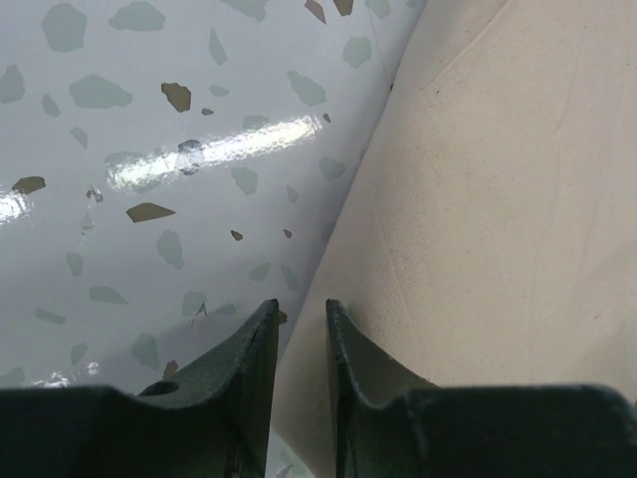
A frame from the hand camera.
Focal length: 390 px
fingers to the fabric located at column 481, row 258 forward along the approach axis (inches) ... 0.4
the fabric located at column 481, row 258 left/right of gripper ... right
